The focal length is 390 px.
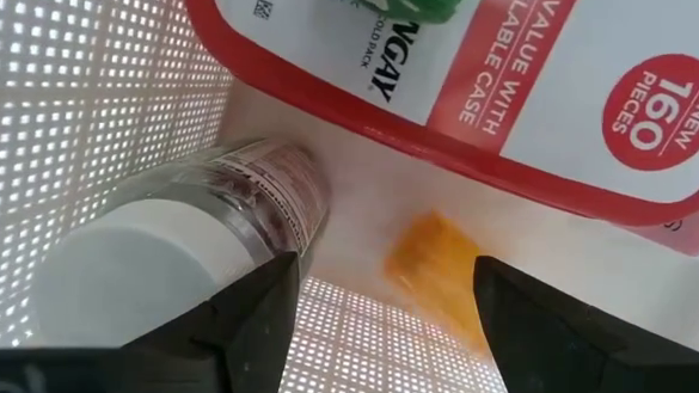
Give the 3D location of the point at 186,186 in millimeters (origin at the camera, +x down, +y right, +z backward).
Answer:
(-3, -46, -110)

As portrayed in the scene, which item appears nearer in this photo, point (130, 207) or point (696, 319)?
point (130, 207)

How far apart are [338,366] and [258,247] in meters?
0.082

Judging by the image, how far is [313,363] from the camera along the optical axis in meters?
0.159

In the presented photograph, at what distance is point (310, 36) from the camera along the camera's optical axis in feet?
0.310

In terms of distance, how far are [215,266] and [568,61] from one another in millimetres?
97

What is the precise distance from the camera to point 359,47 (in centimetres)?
9.4

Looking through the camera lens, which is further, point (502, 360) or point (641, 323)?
point (641, 323)

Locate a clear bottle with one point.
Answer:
(188, 228)

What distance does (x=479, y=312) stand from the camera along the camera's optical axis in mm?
102

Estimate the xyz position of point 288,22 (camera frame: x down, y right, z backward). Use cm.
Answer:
(-4.2, -1.5, -9.4)

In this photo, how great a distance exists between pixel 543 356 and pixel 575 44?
72mm

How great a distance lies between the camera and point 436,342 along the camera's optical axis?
0.205m

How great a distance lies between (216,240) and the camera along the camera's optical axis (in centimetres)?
9.7

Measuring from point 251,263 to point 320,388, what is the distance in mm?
75

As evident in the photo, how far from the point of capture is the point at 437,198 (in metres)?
0.189

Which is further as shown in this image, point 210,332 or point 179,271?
point 179,271

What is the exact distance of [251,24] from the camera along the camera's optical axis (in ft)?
0.309
